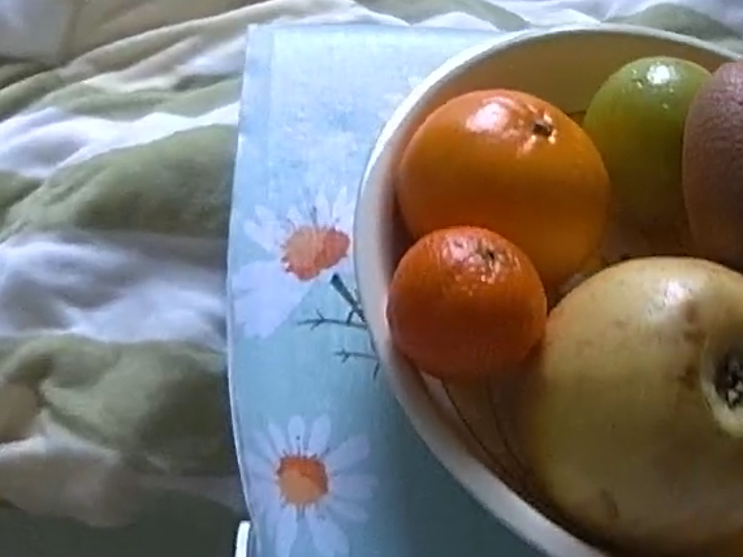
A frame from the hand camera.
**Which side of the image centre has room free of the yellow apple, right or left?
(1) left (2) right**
1

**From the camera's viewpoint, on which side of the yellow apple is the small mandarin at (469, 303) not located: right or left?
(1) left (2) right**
2

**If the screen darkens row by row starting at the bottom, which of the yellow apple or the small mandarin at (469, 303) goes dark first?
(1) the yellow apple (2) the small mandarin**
1

